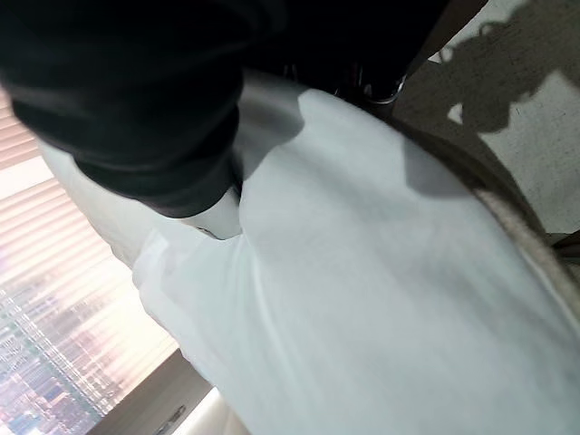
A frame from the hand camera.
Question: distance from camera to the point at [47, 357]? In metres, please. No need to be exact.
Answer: 0.96

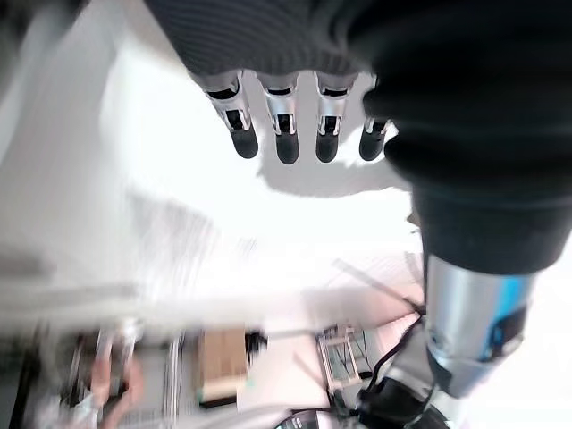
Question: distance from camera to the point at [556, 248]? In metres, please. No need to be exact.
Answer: 0.09

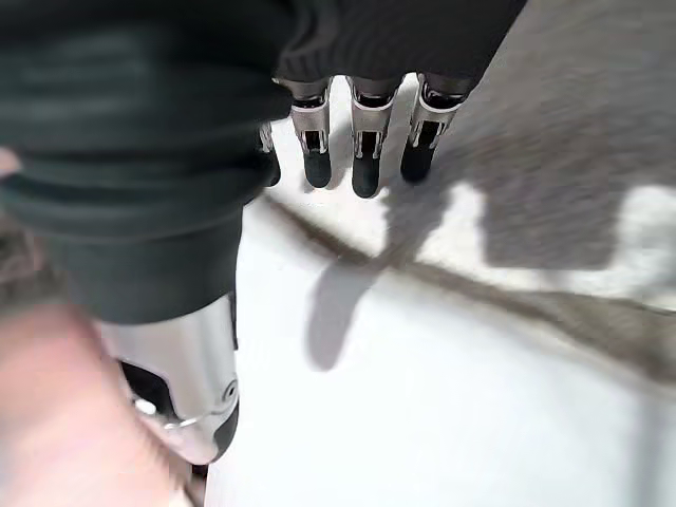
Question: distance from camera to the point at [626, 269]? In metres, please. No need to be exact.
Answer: 0.17

